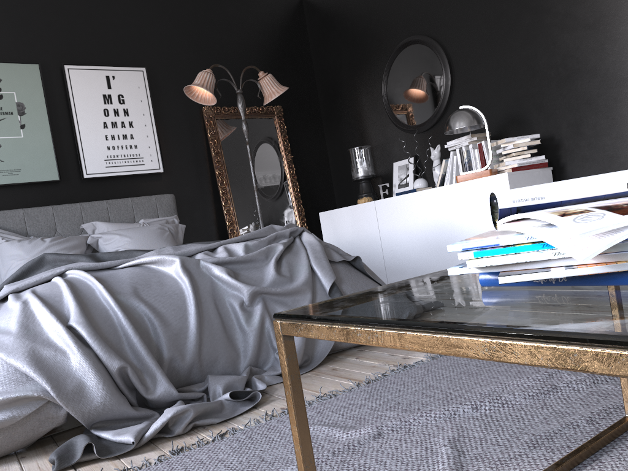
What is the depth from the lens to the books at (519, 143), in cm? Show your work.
Edge pixels: (498, 148), (539, 140)
True size parallel to the image plane: about 32.5 cm
Size in pixels = sqrt((539 - 498)^2 + (148 - 140)^2) = 42 px
Focal length: about 540 px
Depth = focal length * true size / size in pixels = 540 * 32.5 / 42 = 417.9 cm
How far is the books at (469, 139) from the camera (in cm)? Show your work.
Edge pixels: (446, 143), (488, 134)
True size parallel to the image plane: about 36.6 cm
Size in pixels = sqrt((488 - 446)^2 + (143 - 134)^2) = 43 px
Depth = focal length * true size / size in pixels = 540 * 36.6 / 43 = 459.6 cm
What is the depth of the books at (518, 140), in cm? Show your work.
Edge pixels: (490, 144), (540, 136)
True size parallel to the image plane: about 39.2 cm
Size in pixels = sqrt((540 - 490)^2 + (144 - 136)^2) = 51 px
Depth = focal length * true size / size in pixels = 540 * 39.2 / 51 = 415.1 cm
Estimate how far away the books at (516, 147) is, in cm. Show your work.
Edge pixels: (496, 152), (540, 142)
True size parallel to the image plane: about 35.8 cm
Size in pixels = sqrt((540 - 496)^2 + (152 - 142)^2) = 45 px
Depth = focal length * true size / size in pixels = 540 * 35.8 / 45 = 429.6 cm
